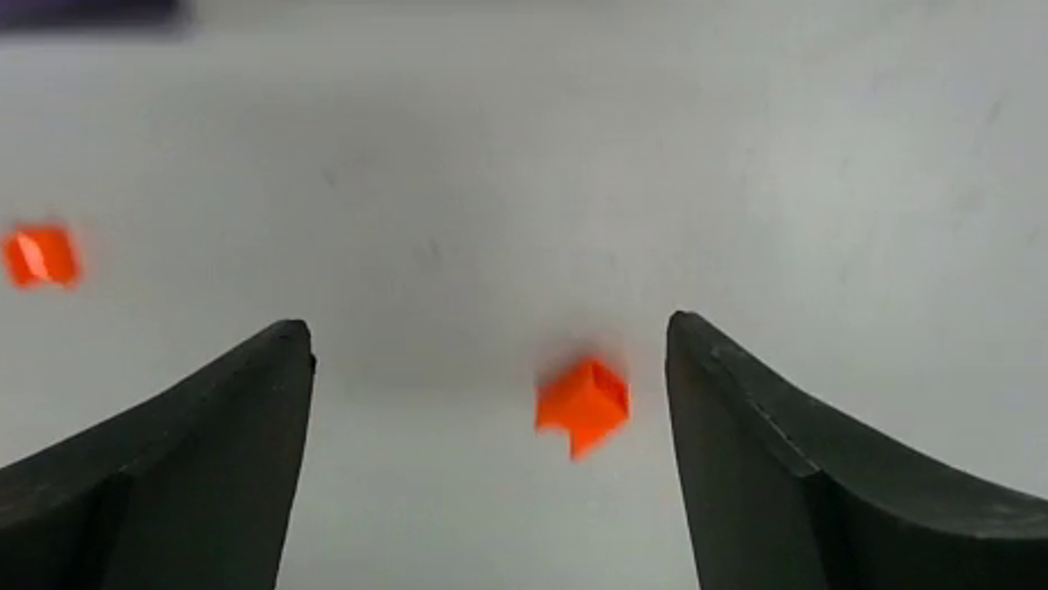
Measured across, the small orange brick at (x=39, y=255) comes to 2.1cm.
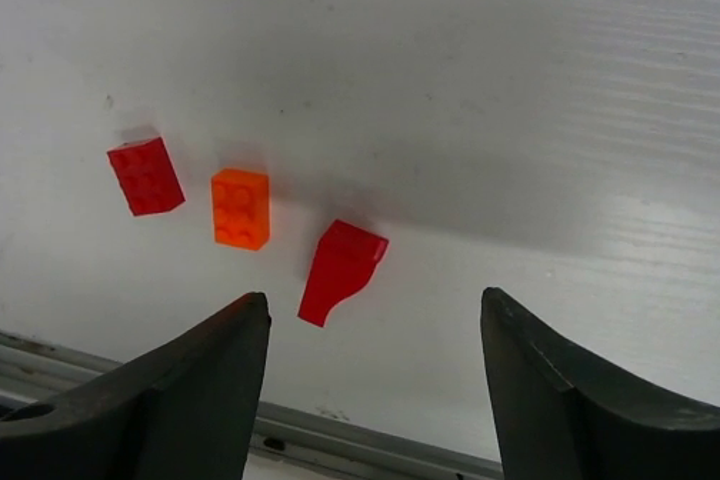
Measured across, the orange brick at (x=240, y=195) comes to 1.8cm.
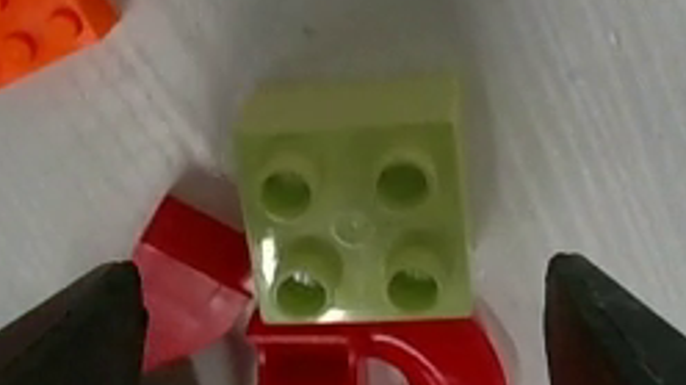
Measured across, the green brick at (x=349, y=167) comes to 3.0cm.
